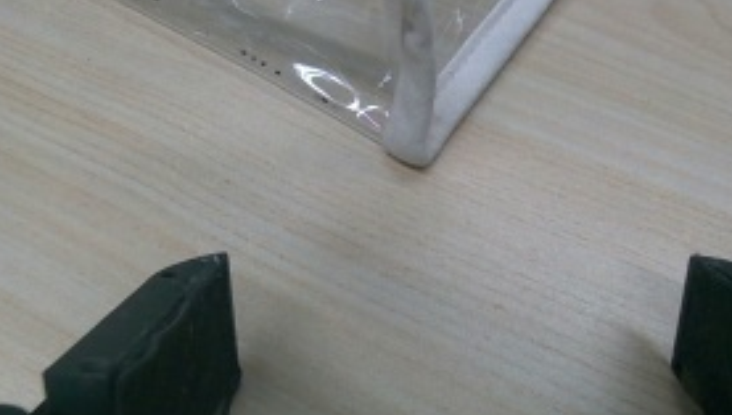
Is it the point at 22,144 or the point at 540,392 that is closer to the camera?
the point at 540,392

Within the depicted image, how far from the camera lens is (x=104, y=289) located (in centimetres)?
11.6

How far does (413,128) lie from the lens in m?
0.127

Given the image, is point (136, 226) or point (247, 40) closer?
point (136, 226)

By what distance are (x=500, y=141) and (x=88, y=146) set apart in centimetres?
9.3

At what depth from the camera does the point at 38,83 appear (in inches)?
5.80

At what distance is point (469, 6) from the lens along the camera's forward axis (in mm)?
153

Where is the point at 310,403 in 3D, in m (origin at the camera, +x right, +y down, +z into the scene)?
(-0.010, 0.035, 0.101)

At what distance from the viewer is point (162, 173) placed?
130mm

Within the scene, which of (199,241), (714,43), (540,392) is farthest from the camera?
(714,43)

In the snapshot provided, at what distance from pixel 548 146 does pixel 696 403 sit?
6.0 cm

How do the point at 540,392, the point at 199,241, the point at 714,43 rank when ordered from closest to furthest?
the point at 540,392
the point at 199,241
the point at 714,43

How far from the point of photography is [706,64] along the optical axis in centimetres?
13.7

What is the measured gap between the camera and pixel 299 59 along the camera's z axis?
0.480 ft

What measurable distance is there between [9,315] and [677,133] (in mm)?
145

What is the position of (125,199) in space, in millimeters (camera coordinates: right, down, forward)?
(-51, -1, 127)

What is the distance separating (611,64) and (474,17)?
37 mm

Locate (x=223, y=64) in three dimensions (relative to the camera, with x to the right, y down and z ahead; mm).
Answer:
(-35, -35, 147)

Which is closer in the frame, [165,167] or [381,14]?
[165,167]

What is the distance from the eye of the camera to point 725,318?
0.073 metres

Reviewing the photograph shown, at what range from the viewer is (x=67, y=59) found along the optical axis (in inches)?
5.96

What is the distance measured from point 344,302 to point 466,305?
0.92 inches

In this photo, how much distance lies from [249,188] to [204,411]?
2.24 inches
